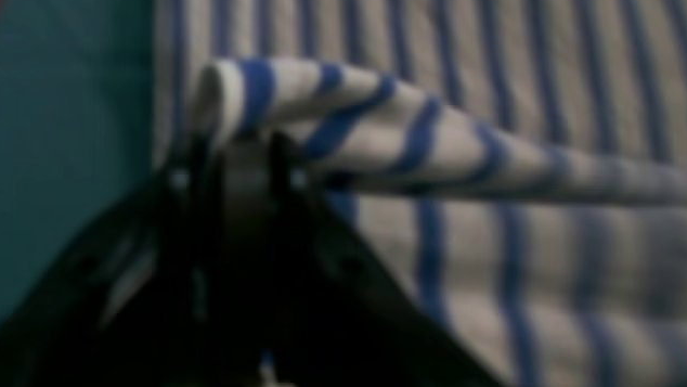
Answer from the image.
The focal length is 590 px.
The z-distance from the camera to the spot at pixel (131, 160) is 20.6 cm.
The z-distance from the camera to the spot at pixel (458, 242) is 19.1 cm.
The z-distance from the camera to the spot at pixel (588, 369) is 19.2 cm.
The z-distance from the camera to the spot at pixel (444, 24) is 23.6 cm.
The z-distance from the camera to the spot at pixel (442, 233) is 19.0 cm.
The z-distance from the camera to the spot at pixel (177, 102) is 21.3 cm.
